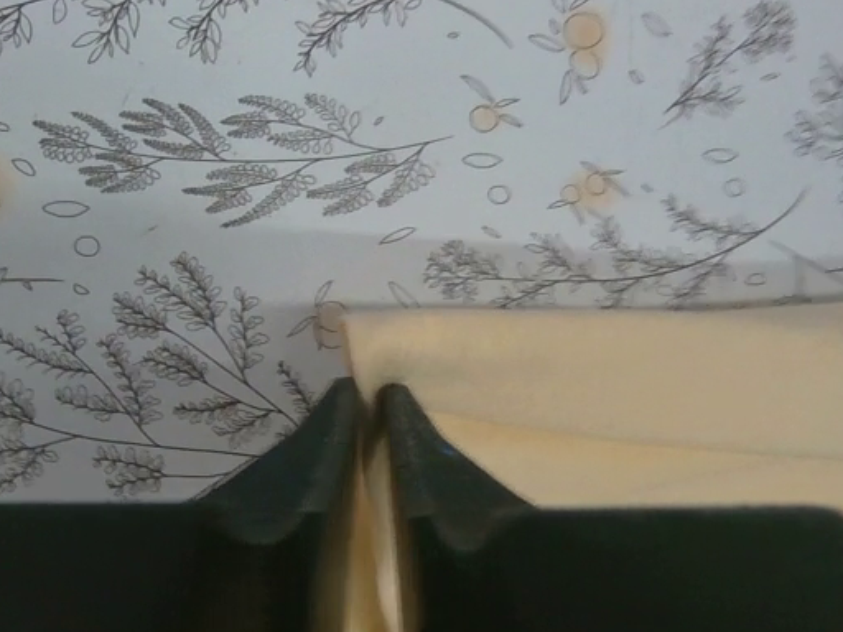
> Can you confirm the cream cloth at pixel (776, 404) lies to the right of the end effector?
yep
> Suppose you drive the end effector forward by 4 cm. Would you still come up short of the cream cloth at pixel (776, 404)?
nope
